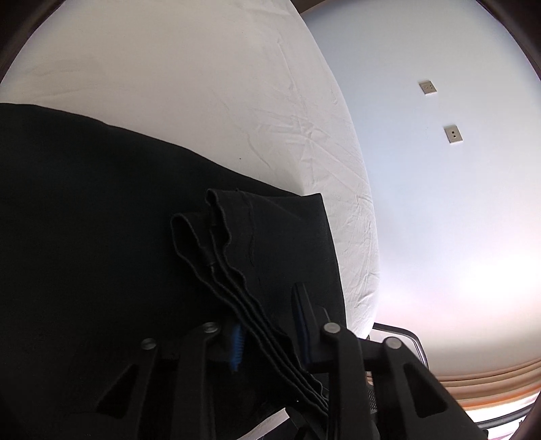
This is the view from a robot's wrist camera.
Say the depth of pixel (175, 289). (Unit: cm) about 12.0 centimetres
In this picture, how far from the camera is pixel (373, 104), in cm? about 100.8 centimetres
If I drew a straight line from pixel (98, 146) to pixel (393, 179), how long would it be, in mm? about 1285 millimetres
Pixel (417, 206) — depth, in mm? about 981 millimetres
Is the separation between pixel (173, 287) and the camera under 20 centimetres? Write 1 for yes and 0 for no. 1
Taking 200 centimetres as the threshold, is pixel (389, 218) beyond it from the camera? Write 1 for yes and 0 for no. 0
